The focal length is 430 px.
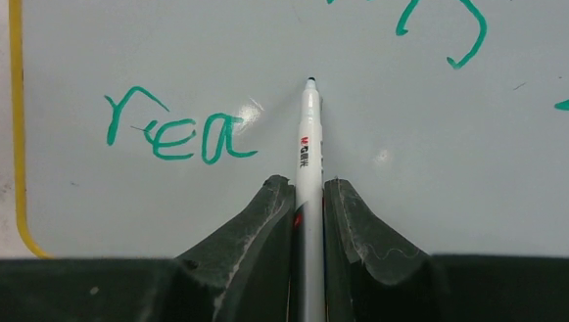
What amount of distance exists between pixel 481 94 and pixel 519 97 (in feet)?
0.052

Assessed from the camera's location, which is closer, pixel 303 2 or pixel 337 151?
pixel 303 2

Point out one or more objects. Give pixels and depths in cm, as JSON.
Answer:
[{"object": "white marker", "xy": [308, 139], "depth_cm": 15.9}]

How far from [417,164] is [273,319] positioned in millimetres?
135

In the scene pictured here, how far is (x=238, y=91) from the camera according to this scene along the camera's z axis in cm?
20.0

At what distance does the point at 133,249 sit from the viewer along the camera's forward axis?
256mm

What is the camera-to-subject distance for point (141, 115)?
0.217 metres

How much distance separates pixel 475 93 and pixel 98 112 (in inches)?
7.17

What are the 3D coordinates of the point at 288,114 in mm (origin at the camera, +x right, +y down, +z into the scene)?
(2, -22, 199)

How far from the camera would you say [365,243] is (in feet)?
0.280

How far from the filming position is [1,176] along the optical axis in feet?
1.021

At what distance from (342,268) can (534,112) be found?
0.143m

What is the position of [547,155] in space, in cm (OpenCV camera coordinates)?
(11.7, -0.2, 18.0)

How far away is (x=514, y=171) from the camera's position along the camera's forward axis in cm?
18.6

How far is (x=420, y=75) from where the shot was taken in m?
0.178

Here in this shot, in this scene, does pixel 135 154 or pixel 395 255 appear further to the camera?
pixel 135 154

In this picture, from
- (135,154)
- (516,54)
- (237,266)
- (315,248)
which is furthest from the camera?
(135,154)

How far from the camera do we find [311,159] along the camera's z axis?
152 mm
